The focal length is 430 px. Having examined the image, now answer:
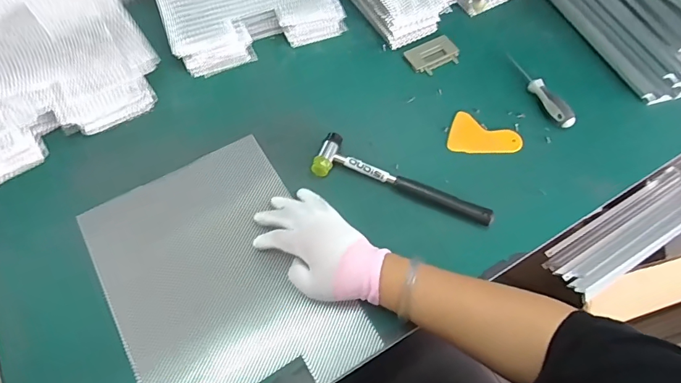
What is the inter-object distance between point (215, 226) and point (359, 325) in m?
0.222

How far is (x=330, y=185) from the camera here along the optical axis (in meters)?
0.592

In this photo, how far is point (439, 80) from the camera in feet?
2.223

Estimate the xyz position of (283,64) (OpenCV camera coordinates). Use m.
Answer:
(-0.093, -0.205, 0.686)

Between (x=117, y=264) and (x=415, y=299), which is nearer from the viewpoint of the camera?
(x=415, y=299)

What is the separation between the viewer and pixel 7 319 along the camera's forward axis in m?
0.485

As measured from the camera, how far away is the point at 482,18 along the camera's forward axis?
0.742m

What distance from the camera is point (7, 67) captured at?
0.559 meters

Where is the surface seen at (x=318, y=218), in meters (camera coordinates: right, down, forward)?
(-0.026, 0.033, 0.517)

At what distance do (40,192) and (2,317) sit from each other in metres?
0.165

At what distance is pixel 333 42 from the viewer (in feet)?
2.326

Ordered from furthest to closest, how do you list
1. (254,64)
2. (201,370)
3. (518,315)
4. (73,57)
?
1. (254,64)
2. (73,57)
3. (201,370)
4. (518,315)

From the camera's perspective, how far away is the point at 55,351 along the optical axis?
0.497 meters

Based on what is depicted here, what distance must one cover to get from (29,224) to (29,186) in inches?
1.97

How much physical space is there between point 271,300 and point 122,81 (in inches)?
14.24

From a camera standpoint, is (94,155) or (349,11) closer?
(94,155)

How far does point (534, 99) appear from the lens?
2.181 feet

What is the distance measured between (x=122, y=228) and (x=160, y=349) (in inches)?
6.08

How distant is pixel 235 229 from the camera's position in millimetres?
560

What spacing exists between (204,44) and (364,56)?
253mm

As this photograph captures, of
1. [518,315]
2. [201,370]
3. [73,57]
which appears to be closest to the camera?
[518,315]

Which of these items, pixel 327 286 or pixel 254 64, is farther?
pixel 254 64

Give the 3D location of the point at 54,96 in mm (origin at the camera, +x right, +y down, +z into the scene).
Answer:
(-380, -126, 557)
